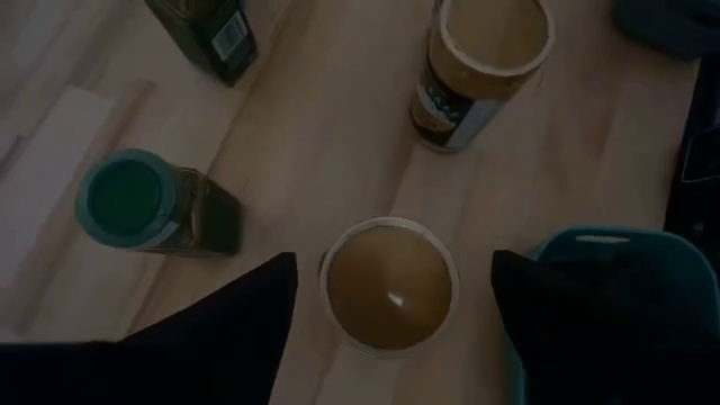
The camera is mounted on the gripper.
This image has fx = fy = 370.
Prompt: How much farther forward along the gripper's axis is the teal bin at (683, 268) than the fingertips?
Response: 0.094 m.

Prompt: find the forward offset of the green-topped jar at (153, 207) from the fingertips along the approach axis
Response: 0.053 m.

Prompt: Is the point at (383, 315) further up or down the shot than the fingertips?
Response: Down.

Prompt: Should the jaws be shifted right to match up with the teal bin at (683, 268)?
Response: Yes.

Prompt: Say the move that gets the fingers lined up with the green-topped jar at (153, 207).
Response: 0.103 m left and 0.000 m up.

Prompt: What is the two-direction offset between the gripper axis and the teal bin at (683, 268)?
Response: 0.182 m right and 0.053 m down.

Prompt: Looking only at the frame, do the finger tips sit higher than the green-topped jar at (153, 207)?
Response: No.

